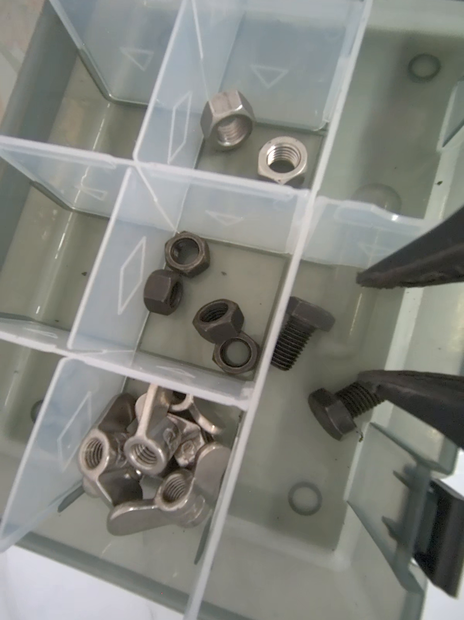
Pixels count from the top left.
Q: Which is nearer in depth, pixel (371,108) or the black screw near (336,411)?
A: black screw near (336,411)
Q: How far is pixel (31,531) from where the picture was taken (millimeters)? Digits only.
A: 93
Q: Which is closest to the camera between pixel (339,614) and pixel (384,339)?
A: pixel (339,614)
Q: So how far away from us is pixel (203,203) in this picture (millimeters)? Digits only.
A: 114
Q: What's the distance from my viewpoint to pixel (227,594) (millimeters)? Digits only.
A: 90
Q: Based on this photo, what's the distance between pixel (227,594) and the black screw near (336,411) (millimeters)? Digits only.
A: 79
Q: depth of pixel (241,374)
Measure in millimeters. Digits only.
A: 133
